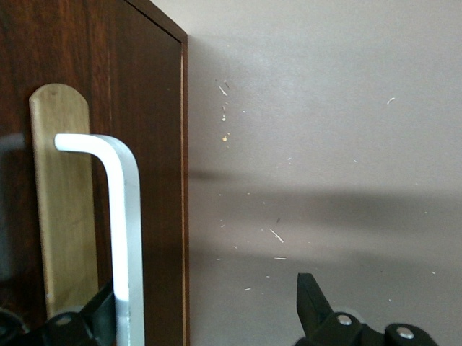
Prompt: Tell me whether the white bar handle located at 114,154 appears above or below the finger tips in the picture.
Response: above

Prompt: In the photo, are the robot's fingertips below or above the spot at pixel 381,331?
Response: above

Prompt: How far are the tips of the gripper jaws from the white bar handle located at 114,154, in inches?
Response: 3.7

